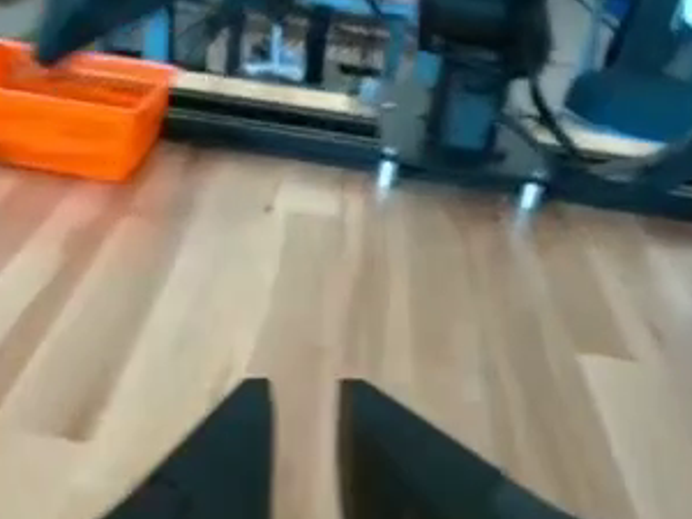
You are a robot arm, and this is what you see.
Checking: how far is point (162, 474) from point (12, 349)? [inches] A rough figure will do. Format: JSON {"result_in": 12}
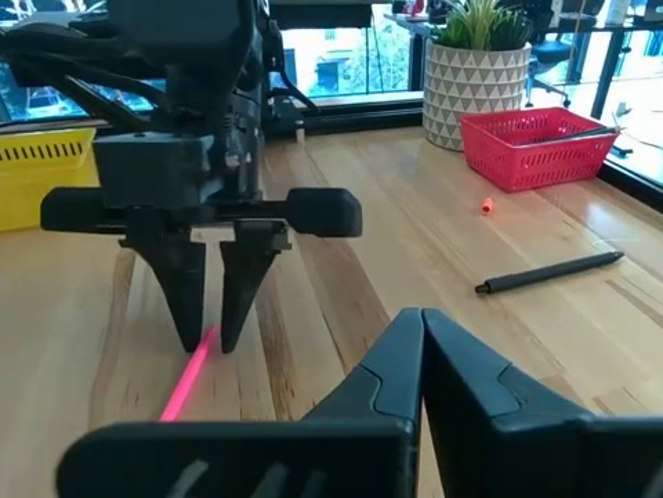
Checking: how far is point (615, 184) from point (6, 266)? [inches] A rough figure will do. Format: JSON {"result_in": 23}
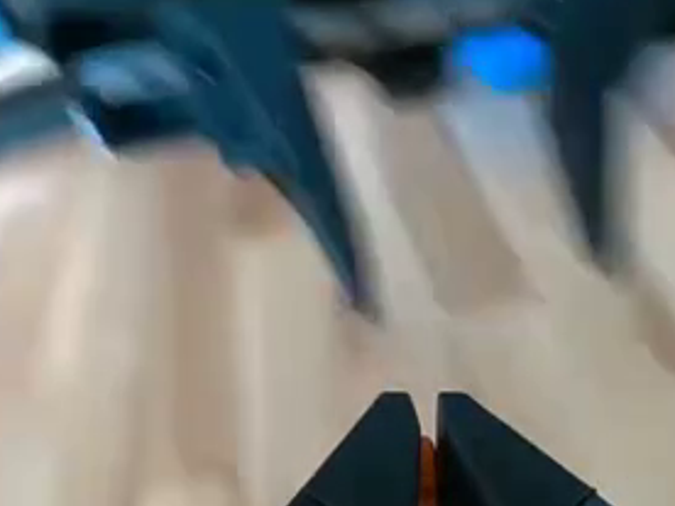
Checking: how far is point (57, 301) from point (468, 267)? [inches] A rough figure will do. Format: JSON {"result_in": 9}
